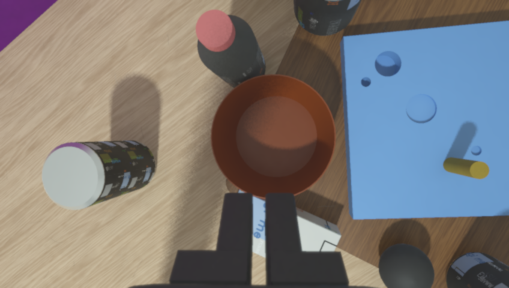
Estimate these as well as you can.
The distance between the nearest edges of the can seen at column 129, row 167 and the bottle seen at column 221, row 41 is 5.3 inches.
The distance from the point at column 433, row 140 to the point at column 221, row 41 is 10.1 inches.
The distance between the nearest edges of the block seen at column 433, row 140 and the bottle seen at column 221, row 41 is 3.6 inches.
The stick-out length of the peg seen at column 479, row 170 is 2.2 inches.
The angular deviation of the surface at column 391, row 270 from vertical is 40 deg.
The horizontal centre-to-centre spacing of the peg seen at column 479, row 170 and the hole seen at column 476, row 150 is 1.2 inches.
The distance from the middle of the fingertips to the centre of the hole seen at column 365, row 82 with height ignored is 5.1 inches.
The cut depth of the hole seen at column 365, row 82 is 0.5 inches.
